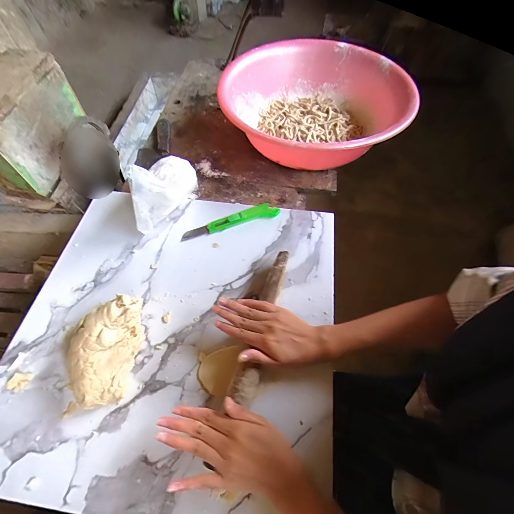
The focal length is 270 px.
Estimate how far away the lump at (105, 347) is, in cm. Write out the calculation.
Opposite edges: (116, 295), (116, 403)
True size across the view ≈ 15.4 cm
Size in the image = 403 − 295 = 108 px
Depth = focal length × true size ÷ size in the image = 270 × 15.4 ÷ 108 = 38.5 cm
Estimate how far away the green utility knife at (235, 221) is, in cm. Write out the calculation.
Opposite edges: (183, 234), (280, 208)
True size across the view ≈ 19.4 cm
Size in the image = √((280 − 183)² + (234 − 208)²) = 100 px
Depth = focal length × true size ÷ size in the image = 270 × 19.4 ÷ 100 = 52.4 cm
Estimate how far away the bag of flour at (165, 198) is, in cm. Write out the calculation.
Opposite edges: (132, 164), (149, 233)
True size across the view ≈ 13.0 cm
Size in the image = √((149 − 132)² + (233 − 164)²) = 71 px
Depth = focal length × true size ÷ size in the image = 270 × 13.0 ÷ 71 = 49.4 cm
